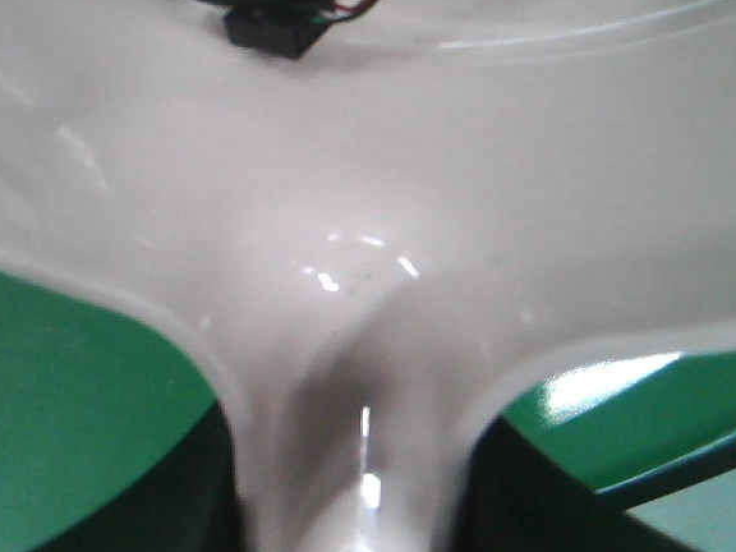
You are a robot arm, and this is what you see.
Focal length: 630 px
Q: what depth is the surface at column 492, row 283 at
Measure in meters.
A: 0.124m
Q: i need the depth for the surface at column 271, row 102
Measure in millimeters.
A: 126mm
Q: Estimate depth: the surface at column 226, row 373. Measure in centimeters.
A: 13.3cm
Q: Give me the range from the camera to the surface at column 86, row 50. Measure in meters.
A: 0.114m
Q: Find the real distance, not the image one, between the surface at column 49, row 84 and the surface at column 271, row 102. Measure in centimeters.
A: 4.1cm
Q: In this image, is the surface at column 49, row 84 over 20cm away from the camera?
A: no
